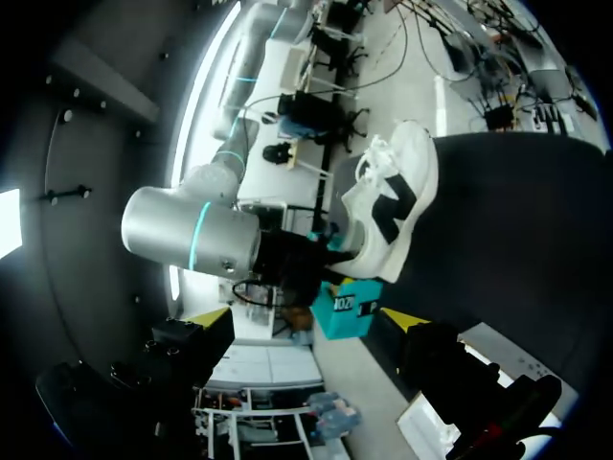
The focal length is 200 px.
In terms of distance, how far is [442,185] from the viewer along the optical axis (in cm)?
40.4

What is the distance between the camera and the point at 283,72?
9.191 ft

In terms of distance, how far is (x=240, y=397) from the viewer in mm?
2081

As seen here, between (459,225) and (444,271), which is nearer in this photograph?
(459,225)

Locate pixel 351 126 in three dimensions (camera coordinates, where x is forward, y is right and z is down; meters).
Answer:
(2.427, 0.602, -1.501)

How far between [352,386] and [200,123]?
4394 mm

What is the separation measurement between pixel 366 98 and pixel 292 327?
3.913 m

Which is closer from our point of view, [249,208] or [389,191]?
[389,191]

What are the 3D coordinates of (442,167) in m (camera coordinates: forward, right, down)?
(0.405, 0.337, -0.173)

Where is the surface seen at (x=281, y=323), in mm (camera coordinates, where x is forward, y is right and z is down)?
(3692, -525, 1719)

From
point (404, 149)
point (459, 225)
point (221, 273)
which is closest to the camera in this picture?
point (221, 273)

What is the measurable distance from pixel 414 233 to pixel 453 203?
0.151 metres

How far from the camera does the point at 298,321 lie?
3.295 m

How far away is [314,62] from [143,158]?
10.152 ft

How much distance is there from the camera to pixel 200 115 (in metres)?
2.606

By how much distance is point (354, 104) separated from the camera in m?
2.482

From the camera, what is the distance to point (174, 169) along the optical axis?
2.358 metres

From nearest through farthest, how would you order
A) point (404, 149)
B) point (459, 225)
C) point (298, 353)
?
point (404, 149) < point (459, 225) < point (298, 353)

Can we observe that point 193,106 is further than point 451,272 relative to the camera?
Yes

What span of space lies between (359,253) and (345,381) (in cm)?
253.0

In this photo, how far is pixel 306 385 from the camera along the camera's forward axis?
8.157ft

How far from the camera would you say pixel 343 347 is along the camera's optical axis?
2.259 m

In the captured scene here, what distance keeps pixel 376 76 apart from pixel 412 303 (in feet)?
8.941
